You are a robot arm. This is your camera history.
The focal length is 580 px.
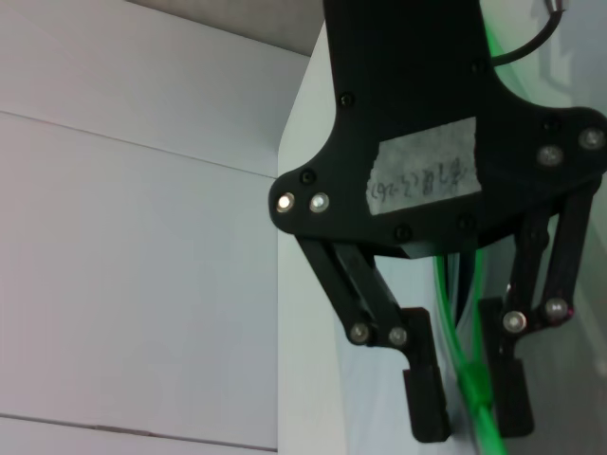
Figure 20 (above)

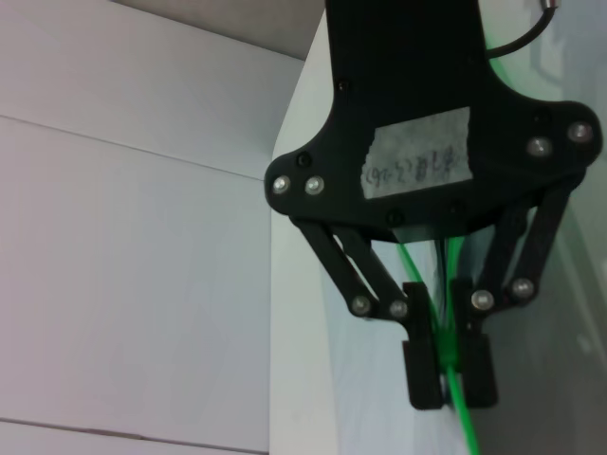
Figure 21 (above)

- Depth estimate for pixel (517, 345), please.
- Roughly 0.230 m.
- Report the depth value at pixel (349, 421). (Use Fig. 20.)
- Roughly 0.408 m.
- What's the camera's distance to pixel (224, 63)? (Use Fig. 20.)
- Roughly 0.907 m.
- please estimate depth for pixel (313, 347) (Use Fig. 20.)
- Roughly 0.519 m.
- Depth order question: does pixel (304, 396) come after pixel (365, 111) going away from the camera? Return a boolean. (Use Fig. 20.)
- True
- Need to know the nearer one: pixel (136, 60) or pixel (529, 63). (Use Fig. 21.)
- Pixel (529, 63).
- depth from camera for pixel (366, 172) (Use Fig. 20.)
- Roughly 0.151 m.
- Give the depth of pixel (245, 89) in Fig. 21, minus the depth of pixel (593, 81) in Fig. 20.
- 0.678 m.
